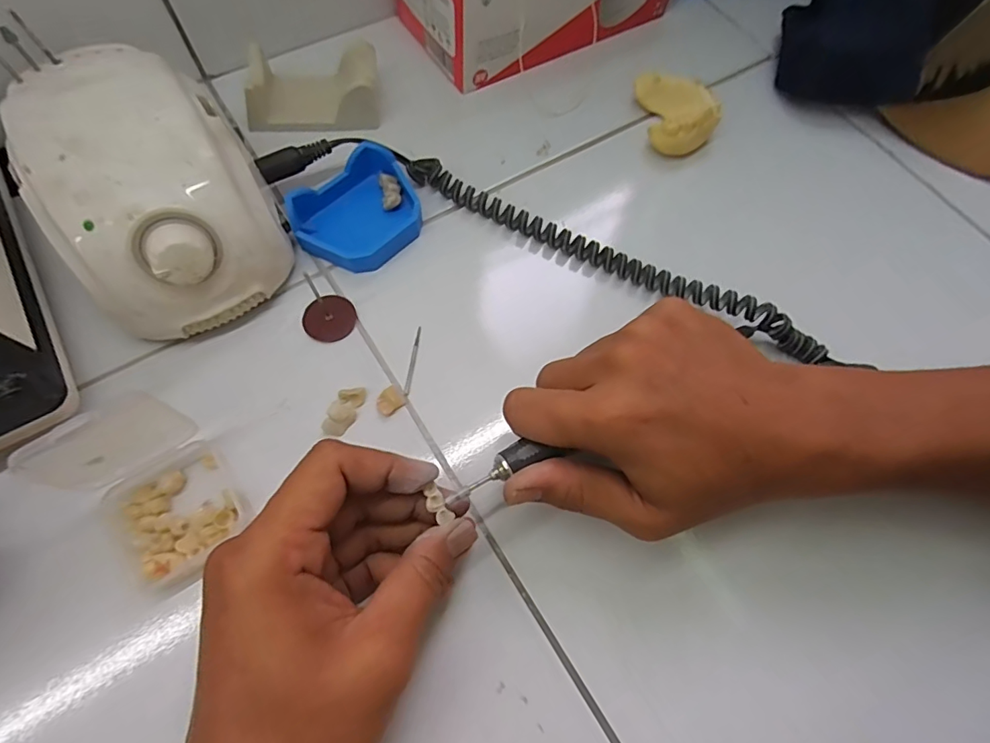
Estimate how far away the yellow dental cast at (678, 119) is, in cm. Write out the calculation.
Opposite edges: (639, 105), (720, 105)
Actual span ≈ 5.8 cm
Apparent span = 720 − 639 = 81 px
Focal length ≈ 500 px
Distance = focal length × actual span ÷ apparent span = 500 × 5.8 ÷ 81 = 35.8 cm
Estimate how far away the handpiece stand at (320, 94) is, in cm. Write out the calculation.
Opposite edges: (244, 87), (378, 87)
Actual span ≈ 9.3 cm
Apparent span = 378 − 244 = 134 px
Distance = focal length × actual span ÷ apparent span = 500 × 9.3 ÷ 134 = 34.7 cm
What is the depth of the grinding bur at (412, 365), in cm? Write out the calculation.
Opposite edges: (421, 327), (405, 395)
Actual span ≈ 4.1 cm
Apparent span = √((421 − 405)² + (395 − 327)²) = 70 px
Distance = focal length × actual span ÷ apparent span = 500 × 4.1 ÷ 70 = 29.3 cm
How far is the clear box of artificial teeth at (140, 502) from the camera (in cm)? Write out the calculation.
Opposite edges: (41, 437), (200, 569)
Actual span ≈ 9.2 cm
Apparent span = √((200 − 41)² + (569 − 437)²) = 207 px
Distance = focal length × actual span ÷ apparent span = 500 × 9.2 ÷ 207 = 22.2 cm
